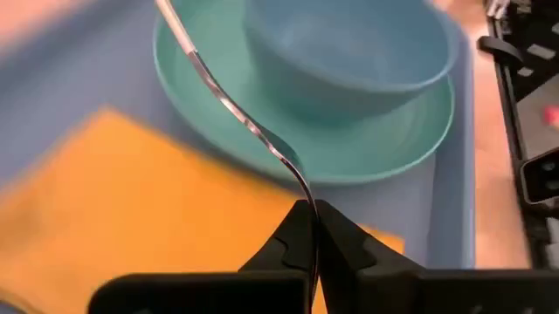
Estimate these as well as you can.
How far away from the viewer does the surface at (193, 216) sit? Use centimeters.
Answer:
17.3
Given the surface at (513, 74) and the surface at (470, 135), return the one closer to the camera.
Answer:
surface at (470, 135)
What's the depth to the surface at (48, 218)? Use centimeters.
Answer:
15.7
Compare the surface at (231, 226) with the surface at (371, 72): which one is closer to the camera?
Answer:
surface at (231, 226)
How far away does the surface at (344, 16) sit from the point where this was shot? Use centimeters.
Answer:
24.8
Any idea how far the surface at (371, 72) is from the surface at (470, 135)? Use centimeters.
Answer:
10.0
